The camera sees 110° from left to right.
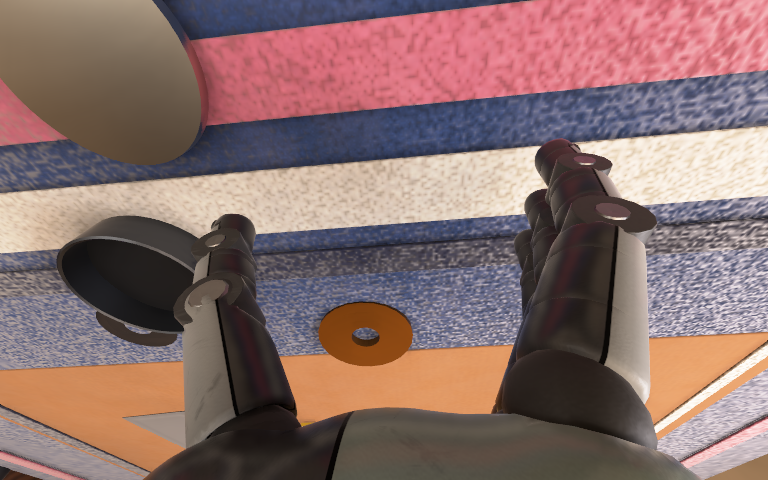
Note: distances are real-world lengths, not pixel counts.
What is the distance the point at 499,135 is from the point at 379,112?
75 millimetres

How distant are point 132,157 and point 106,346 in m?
0.282

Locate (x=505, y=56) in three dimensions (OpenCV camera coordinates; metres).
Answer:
(0.062, -0.094, 0.140)

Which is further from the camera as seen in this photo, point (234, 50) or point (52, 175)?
point (52, 175)

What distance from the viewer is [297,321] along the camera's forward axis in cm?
28.4

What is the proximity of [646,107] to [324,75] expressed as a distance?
0.609ft

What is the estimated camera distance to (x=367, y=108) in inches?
6.09

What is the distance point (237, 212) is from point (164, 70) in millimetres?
89

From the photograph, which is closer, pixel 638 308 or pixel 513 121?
pixel 638 308

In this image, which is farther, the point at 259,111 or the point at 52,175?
the point at 52,175

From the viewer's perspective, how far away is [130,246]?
0.211 meters

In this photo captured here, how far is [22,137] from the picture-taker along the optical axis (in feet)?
0.539

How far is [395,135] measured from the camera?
6.64 inches

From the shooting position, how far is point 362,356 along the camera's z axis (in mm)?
305

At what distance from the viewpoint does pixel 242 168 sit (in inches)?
7.15

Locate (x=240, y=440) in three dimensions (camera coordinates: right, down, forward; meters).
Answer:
(-0.022, 0.031, 0.042)

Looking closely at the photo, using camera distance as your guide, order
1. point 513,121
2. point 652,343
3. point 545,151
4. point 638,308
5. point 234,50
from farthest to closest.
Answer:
1. point 652,343
2. point 513,121
3. point 234,50
4. point 545,151
5. point 638,308

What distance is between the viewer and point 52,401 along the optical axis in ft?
1.300

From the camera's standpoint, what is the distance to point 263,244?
22.1cm

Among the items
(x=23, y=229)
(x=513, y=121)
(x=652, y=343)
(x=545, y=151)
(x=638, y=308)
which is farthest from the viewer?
(x=652, y=343)

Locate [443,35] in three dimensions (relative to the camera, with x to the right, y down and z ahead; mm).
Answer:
(29, -101, 134)

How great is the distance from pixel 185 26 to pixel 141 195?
115 mm
